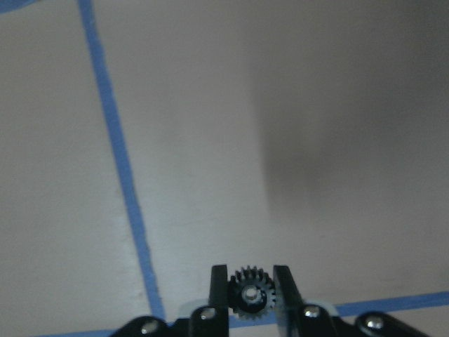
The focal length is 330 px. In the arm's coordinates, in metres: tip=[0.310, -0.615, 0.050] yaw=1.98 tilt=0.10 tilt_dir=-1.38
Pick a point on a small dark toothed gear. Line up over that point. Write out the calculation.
Small dark toothed gear: pixel (251, 295)
Going straight down, the gripper lands at: (252, 248)
Offset right in the picture: about 0.002 m
Offset up in the picture: about 0.005 m, after correcting for the viewing angle (in raw pixels, the point is below the landing spot)
Picture right, in the arm's axes = (cos(yaw), sin(yaw)) = (cos(1.98), sin(1.98)) = (-0.398, 0.917)
Picture up, in the arm's axes = (-sin(yaw), cos(yaw)) = (-0.917, -0.398)
Move = offset right * picture right + offset up * picture up = 0.002 * (-0.398, 0.917) + 0.005 * (-0.917, -0.398) = (-0.005, 0.000) m
New position = tip + move = (0.310, -0.615) + (-0.005, 0.000) = (0.305, -0.615) m
Distance to move = sqrt((-0.005)^2 + 0.000^2) = 0.005 m
Lined up to begin with (within 0.02 m)? 0.005 < 0.02, so yes
